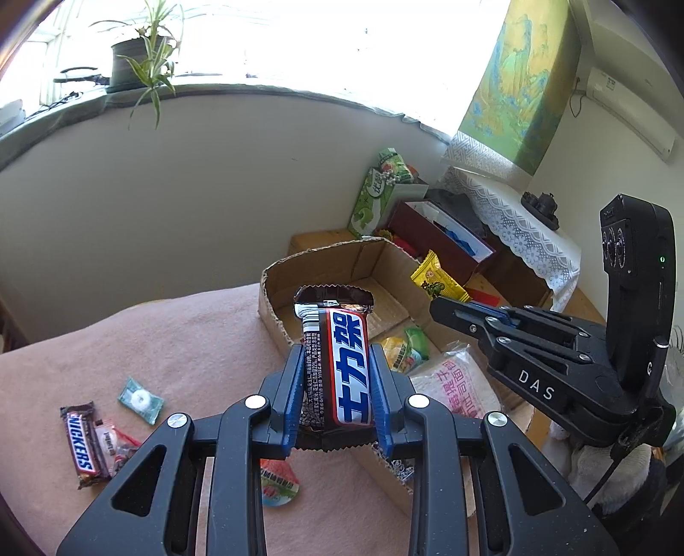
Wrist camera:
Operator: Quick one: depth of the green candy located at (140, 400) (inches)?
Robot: 6.1 in
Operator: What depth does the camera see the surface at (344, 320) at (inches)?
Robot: 4.8 in
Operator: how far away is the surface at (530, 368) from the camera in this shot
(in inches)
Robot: 3.5 in
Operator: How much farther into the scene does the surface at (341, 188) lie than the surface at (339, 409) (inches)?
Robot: 26.9 in
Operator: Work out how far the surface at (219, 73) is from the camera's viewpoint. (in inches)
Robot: 30.9 in
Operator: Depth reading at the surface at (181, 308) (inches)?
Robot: 9.3 in
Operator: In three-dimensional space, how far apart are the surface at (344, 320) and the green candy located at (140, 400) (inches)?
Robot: 7.3 in
